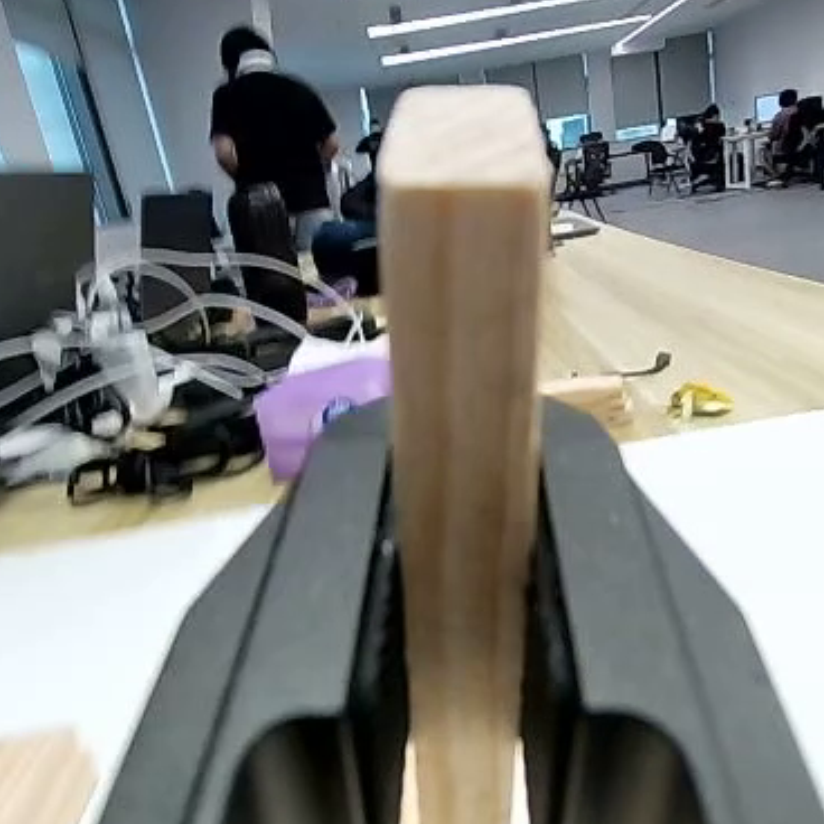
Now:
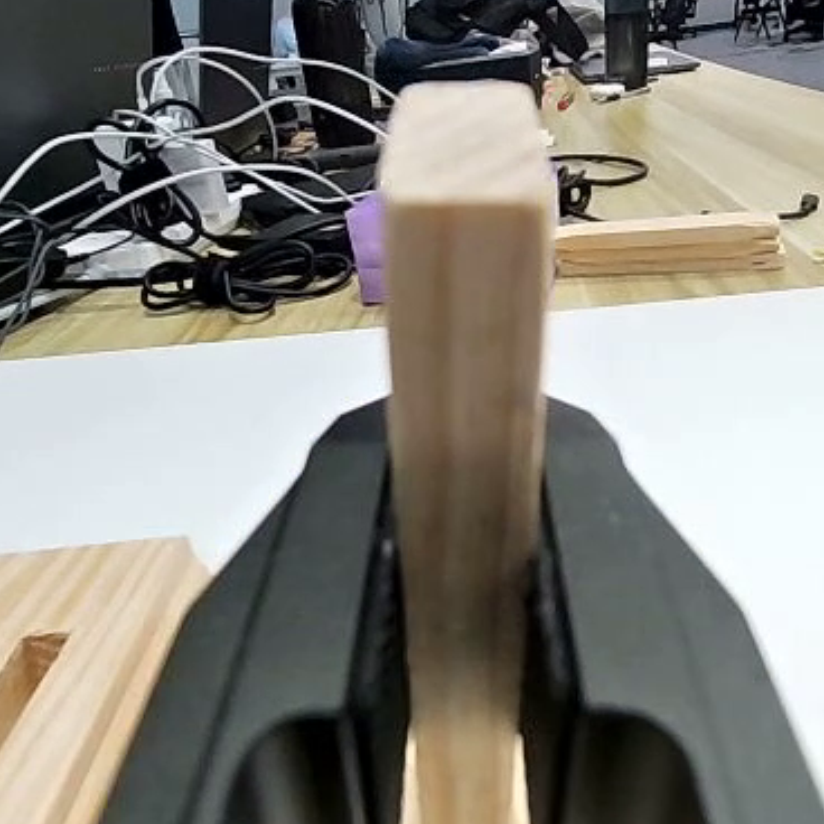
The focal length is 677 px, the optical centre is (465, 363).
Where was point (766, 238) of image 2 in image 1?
[615, 397]
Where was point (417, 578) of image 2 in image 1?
on the gripper
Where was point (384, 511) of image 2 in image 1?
on the gripper
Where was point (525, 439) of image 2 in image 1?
on the gripper
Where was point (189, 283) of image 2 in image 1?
[113, 477]
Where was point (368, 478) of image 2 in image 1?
on the gripper
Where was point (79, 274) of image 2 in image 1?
[10, 477]
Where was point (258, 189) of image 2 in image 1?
[189, 376]
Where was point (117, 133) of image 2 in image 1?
[56, 335]
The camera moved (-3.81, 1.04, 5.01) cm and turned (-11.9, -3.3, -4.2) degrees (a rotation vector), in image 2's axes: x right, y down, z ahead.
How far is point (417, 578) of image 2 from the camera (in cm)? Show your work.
Same point in image 1: it moves with the camera, so can't triangulate
Depth ~ 6.7 cm
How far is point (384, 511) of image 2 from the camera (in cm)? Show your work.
Same point in image 1: it moves with the camera, so can't triangulate
Depth ~ 7.0 cm
